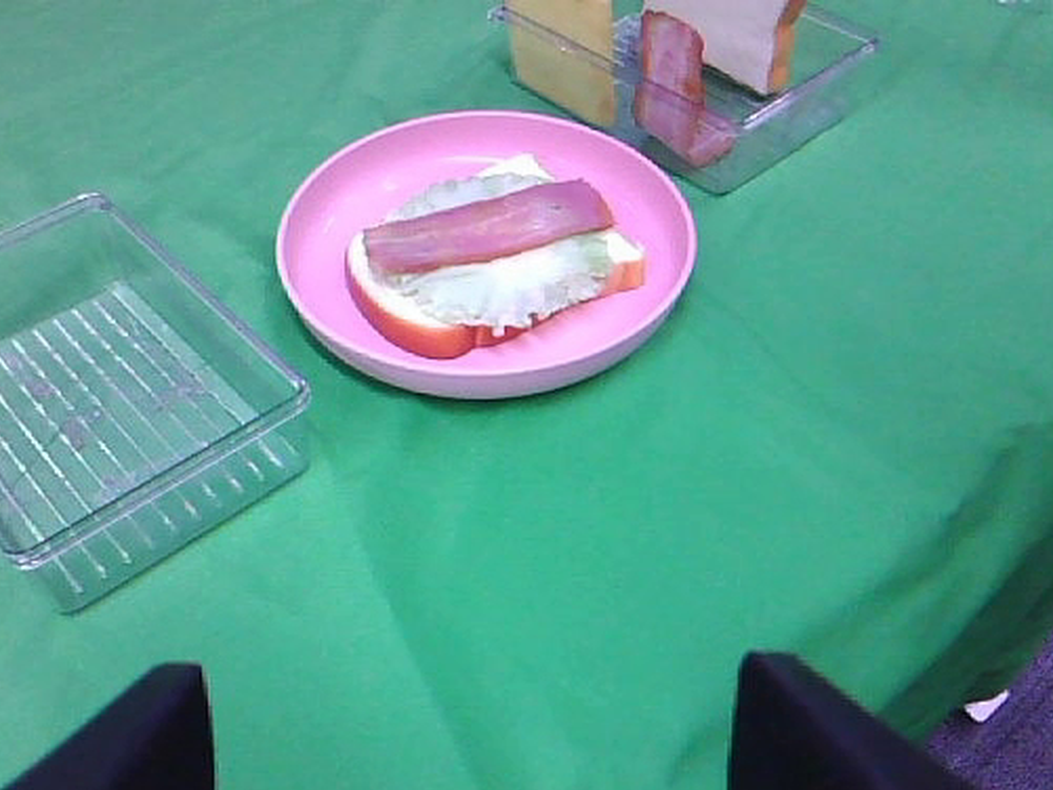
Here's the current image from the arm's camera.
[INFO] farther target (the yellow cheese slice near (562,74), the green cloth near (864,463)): yellow cheese slice
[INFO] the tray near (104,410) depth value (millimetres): 490
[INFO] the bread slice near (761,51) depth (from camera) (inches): 24.9
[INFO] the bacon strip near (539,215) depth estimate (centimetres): 52.5
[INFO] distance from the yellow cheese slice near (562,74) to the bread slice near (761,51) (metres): 0.121
